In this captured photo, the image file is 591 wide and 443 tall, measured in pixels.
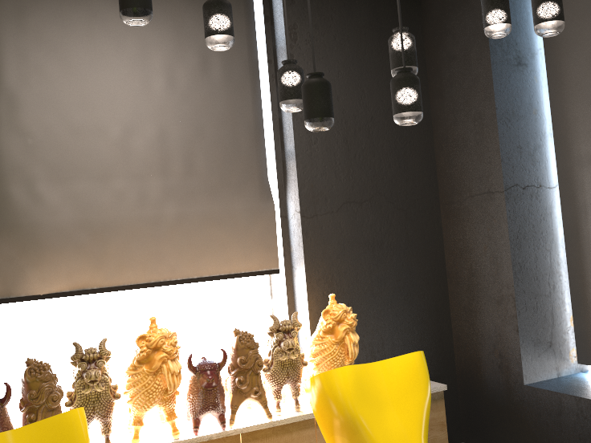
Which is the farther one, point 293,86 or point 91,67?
point 91,67

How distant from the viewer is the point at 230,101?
15.4ft

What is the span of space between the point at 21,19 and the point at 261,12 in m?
1.56

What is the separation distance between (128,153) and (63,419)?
1851mm

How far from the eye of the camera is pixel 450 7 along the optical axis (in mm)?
4782

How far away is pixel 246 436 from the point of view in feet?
13.0

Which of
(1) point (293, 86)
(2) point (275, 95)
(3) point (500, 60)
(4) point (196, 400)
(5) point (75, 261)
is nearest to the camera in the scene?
(1) point (293, 86)

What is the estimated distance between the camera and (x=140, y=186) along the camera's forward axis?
14.4 feet

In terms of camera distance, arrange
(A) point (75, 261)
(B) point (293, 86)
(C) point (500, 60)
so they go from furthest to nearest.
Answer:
(C) point (500, 60)
(A) point (75, 261)
(B) point (293, 86)

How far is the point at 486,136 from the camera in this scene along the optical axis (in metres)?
4.56

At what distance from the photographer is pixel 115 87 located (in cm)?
437

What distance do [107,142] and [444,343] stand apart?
8.72 ft

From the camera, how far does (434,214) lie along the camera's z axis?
5037 millimetres

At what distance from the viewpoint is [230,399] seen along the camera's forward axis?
3.96 metres

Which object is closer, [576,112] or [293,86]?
[293,86]

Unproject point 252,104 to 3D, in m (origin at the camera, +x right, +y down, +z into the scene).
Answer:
(-0.29, -0.78, 4.74)

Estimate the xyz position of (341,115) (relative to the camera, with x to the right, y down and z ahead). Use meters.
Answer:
(0.31, -0.72, 4.77)

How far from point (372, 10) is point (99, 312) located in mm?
2741

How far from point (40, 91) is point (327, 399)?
7.93ft

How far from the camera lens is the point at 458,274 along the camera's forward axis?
4.93 m

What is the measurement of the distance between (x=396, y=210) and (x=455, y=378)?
1263 mm

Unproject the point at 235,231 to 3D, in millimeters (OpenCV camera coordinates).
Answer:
(-388, 64, 4635)

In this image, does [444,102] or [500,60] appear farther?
[444,102]
